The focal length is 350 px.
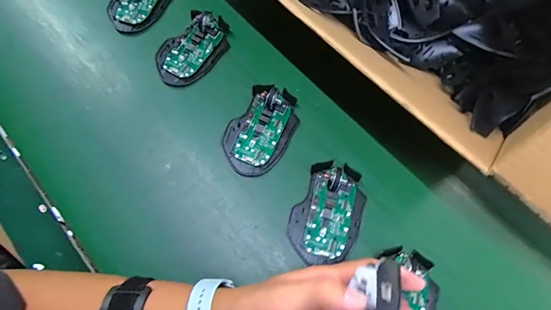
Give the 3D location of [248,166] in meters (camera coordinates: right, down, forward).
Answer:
(-0.032, 0.014, 0.404)

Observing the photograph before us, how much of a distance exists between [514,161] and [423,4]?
19.6cm

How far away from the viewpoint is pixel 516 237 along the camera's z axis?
397 mm

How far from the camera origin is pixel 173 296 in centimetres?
30.2

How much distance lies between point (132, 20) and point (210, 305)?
1.270 feet

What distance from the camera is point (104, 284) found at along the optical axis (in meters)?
0.30

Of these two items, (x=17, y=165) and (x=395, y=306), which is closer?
(x=395, y=306)

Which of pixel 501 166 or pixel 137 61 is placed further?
pixel 137 61

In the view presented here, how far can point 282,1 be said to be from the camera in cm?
36.7

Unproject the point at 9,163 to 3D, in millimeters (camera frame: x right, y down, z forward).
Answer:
(-310, 10, 403)

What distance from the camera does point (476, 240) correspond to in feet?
1.33

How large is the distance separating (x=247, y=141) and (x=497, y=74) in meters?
0.27

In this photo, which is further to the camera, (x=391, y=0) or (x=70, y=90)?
(x=70, y=90)

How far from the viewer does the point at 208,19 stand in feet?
1.51

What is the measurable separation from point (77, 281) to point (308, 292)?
20.2 cm

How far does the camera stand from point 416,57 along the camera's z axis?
389 millimetres

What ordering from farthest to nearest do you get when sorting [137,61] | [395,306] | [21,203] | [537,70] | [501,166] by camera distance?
[137,61]
[21,203]
[537,70]
[501,166]
[395,306]

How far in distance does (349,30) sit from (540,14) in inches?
7.03

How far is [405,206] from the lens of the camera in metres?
0.43

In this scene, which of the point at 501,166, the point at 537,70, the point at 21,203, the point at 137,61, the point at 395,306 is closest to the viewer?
the point at 395,306

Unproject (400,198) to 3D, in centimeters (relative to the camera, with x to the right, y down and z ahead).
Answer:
(15.3, 5.4, 42.8)

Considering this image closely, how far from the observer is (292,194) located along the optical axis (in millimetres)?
397

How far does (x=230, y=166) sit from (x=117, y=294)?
6.84 inches
